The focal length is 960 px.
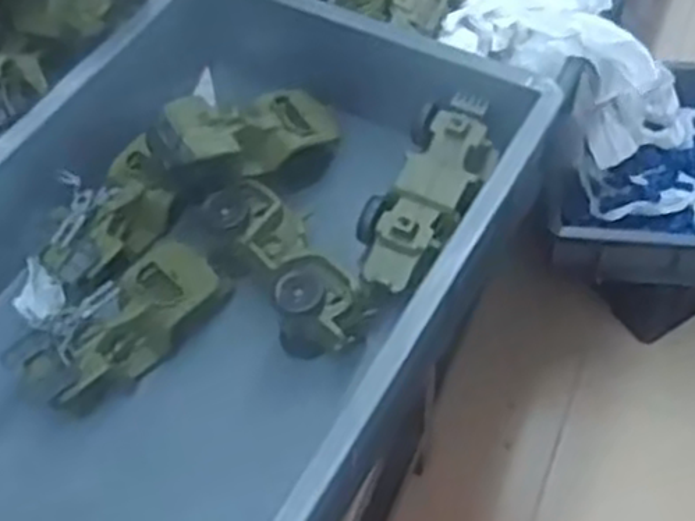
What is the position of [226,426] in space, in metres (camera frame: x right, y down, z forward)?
(-0.106, 0.147, 0.848)

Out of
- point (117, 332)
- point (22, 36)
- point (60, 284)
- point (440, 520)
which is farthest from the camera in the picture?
point (440, 520)

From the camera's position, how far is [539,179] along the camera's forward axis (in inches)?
60.75

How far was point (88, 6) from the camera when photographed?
3.019 ft

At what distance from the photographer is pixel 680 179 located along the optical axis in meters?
1.59

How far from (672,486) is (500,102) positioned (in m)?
1.05

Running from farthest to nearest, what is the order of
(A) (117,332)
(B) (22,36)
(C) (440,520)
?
(C) (440,520)
(B) (22,36)
(A) (117,332)

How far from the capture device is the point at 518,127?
0.87 m

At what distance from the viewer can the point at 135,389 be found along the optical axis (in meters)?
0.84

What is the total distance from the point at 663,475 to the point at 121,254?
1.16 m

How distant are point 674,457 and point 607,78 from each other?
94.6 centimetres

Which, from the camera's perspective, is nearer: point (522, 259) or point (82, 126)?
point (82, 126)

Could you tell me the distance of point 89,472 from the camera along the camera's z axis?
808mm

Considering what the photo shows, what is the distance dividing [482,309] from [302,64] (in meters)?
0.68

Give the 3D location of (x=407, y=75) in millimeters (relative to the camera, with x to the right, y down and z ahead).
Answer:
(58, -177, 919)

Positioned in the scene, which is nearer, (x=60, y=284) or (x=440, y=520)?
(x=60, y=284)

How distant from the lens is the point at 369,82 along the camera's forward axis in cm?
95.7

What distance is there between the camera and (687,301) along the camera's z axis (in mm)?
1650

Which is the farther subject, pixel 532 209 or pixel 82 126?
pixel 532 209

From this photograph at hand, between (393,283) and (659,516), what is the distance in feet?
3.45

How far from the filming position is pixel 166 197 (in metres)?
0.92

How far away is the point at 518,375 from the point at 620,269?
0.25m

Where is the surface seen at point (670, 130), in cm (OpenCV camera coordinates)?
(55.4, -22.3, 162.1)
